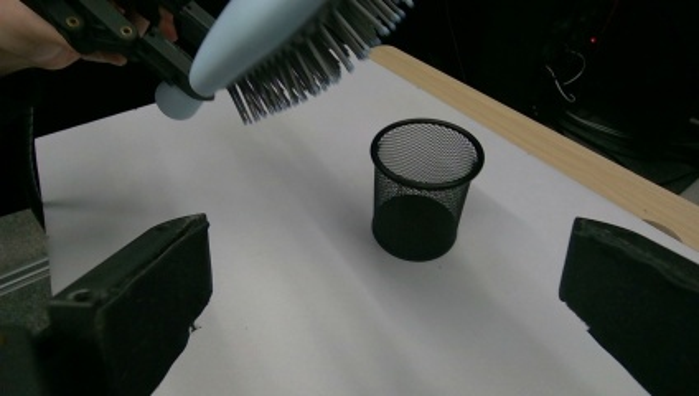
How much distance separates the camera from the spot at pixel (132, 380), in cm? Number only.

6.1

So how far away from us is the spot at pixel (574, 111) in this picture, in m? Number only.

1.682

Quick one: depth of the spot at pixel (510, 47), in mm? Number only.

1302

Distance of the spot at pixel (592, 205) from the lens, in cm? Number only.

36.9

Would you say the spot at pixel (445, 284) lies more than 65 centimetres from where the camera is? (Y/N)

N

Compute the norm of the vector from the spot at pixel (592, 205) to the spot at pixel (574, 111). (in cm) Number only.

159.9

